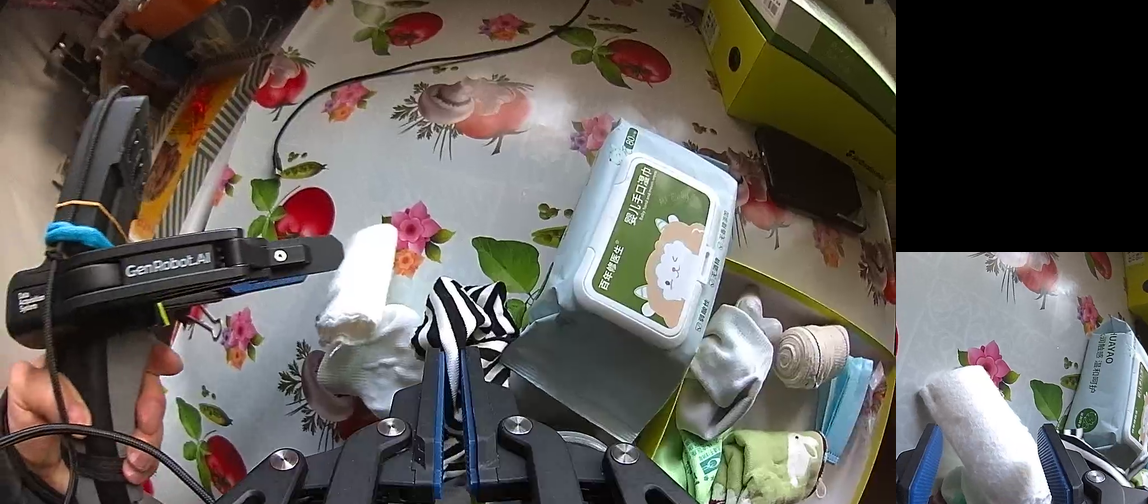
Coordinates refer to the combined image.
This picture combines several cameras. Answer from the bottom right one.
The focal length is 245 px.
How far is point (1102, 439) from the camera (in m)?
0.20
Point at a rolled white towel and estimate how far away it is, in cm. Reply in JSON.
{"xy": [986, 439], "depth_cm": 13.6}
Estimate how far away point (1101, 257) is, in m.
0.32
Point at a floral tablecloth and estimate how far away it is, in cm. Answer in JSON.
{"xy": [926, 292], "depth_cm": 16.5}
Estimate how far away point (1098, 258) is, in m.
0.32
